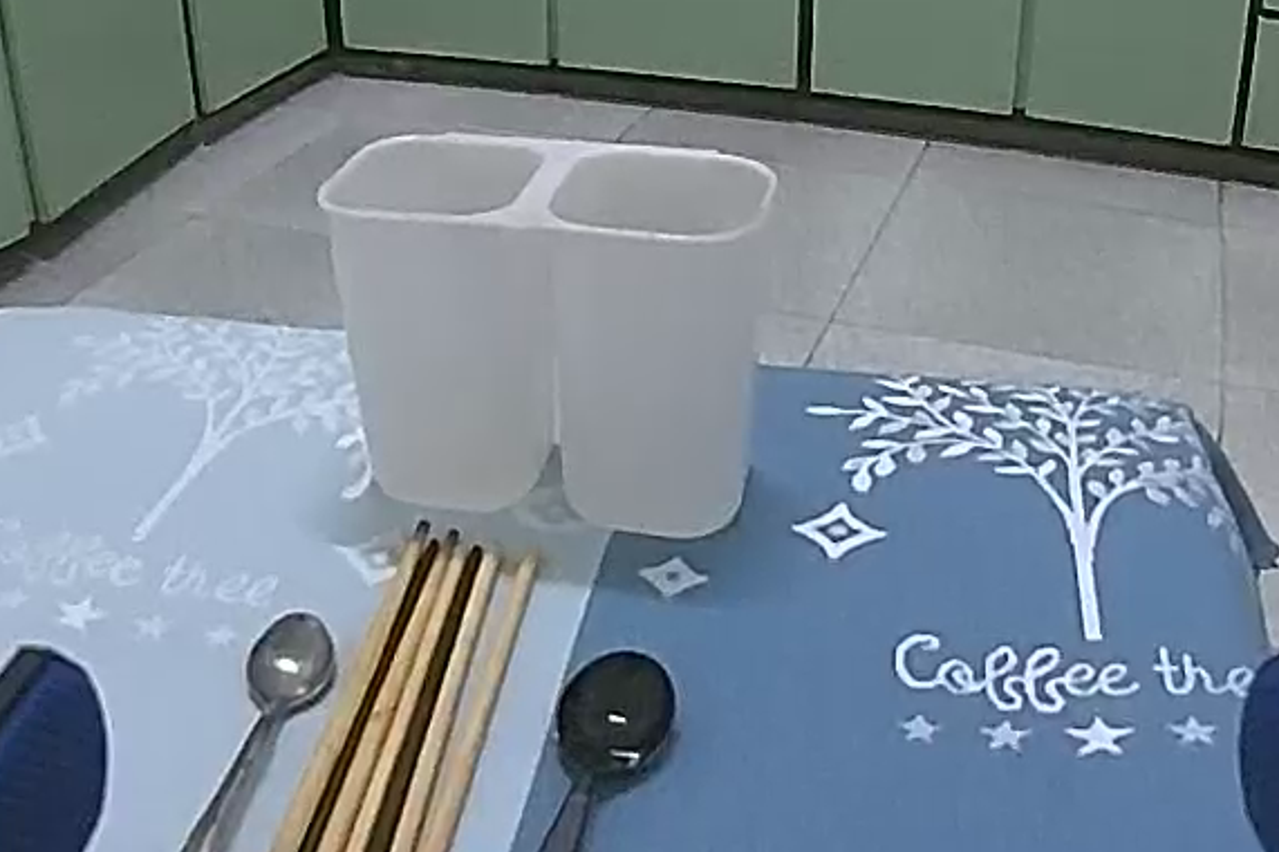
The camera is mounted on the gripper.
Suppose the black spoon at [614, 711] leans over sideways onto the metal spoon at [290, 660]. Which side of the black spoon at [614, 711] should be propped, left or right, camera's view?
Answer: Left.
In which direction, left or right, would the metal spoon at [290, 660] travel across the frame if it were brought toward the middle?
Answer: Right.
